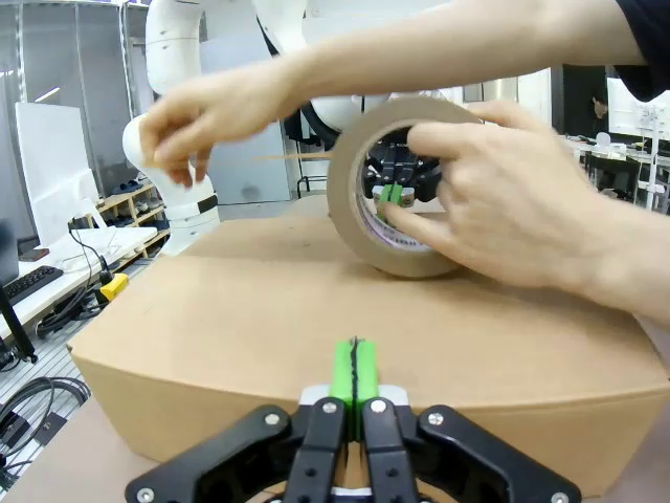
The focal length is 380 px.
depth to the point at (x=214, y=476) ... 8.2 cm
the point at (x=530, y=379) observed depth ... 14.8 cm
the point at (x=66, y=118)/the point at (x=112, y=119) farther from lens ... the point at (x=112, y=119)
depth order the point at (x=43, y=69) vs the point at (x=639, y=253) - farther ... the point at (x=43, y=69)
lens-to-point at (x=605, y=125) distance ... 273.2 cm
